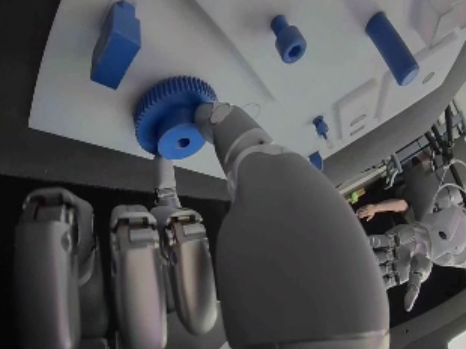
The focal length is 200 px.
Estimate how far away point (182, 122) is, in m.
0.12
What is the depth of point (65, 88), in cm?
8.9
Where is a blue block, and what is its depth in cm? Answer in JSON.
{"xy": [114, 42], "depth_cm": 5.9}
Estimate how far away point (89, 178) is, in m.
0.18
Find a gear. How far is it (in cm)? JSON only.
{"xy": [173, 119], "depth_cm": 12.1}
